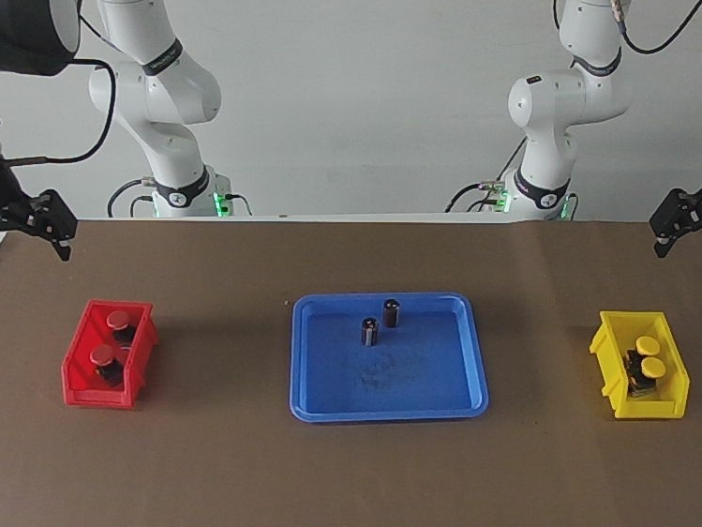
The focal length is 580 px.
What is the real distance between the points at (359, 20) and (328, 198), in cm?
61.9
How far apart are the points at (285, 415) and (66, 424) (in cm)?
36.2
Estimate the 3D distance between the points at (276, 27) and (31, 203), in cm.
109.7
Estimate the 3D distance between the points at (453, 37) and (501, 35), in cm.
13.2
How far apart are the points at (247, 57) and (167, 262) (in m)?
0.747
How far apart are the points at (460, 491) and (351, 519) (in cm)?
17.7
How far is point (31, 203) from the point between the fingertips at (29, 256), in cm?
10.7
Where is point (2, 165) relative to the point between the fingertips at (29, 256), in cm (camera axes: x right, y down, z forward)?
4.2, -8.1, -12.3
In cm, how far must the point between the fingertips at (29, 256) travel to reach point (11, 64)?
26.5
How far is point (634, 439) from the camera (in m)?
0.954
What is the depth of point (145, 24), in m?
0.984
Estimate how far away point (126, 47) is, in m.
1.005
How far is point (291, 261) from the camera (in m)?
1.178
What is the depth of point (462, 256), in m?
1.194
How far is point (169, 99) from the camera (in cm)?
108.2
